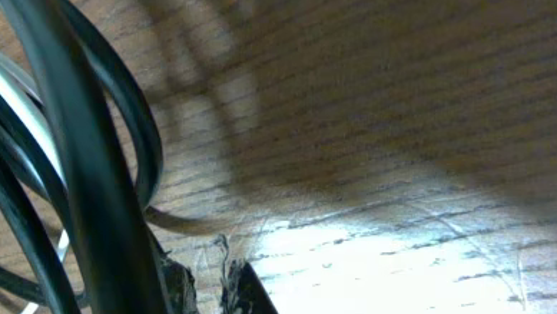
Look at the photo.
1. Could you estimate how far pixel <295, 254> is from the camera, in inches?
4.8 inches
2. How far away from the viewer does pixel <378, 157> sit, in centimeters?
11.2 centimeters
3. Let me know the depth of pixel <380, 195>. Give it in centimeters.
11.4 centimeters
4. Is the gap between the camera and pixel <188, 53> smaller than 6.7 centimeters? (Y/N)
N
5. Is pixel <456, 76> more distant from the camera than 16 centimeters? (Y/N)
N
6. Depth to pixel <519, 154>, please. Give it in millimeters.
106 millimeters
